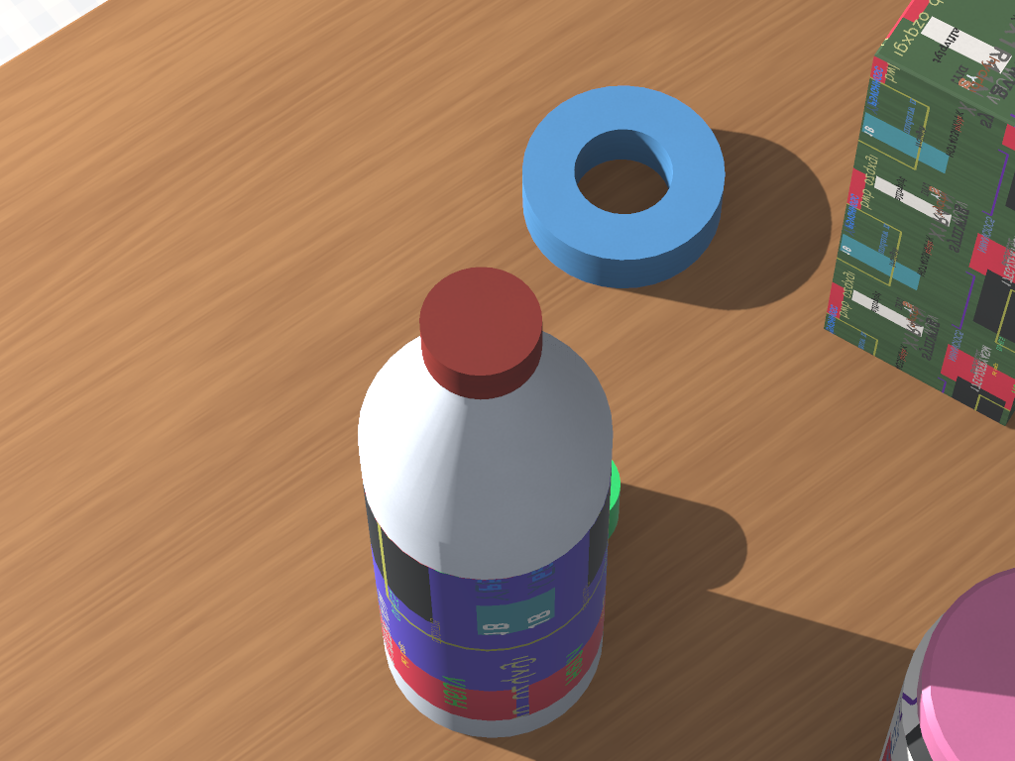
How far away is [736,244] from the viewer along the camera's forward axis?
0.96m

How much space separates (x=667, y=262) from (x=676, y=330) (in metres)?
0.02

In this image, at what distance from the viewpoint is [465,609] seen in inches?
31.12

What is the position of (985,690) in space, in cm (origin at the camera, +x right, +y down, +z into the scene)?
(12.4, 8.0, 75.8)

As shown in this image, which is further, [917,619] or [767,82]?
[767,82]

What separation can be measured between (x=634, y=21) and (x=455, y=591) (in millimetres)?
285

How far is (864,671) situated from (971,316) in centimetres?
11.2

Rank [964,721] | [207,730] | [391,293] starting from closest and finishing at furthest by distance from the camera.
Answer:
1. [964,721]
2. [207,730]
3. [391,293]

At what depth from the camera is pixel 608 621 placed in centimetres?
89.6

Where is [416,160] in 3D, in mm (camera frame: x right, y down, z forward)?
(-30, -73, 971)

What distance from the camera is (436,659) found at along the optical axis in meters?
0.83

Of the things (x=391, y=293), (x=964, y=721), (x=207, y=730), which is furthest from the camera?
(x=391, y=293)

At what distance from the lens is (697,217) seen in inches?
36.94

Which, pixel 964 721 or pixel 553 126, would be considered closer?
pixel 964 721

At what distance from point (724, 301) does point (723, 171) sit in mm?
42

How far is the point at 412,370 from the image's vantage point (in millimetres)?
742

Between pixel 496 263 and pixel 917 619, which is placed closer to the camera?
pixel 917 619

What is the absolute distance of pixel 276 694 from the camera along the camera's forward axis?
88.7cm

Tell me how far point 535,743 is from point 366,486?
143 mm

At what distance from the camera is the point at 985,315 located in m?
0.88

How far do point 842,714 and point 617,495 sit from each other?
0.10m

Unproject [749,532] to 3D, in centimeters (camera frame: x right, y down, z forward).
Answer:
(7.5, 4.7, 90.9)

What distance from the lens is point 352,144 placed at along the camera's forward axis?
97.4 cm
